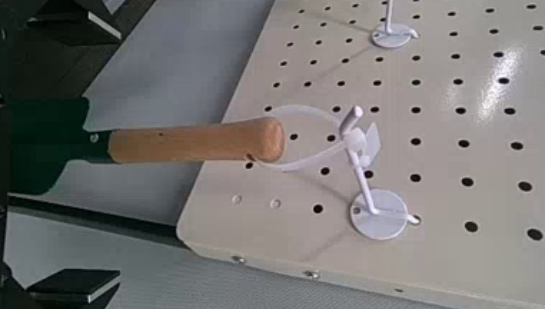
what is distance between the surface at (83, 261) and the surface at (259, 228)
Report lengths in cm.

around 16.9 centimeters

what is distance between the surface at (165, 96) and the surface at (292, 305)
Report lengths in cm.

around 27.4 centimeters

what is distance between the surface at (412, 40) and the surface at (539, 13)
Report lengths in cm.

around 9.7 centimeters

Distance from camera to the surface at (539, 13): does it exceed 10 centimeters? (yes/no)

yes

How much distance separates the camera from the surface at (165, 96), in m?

around 0.365 meters

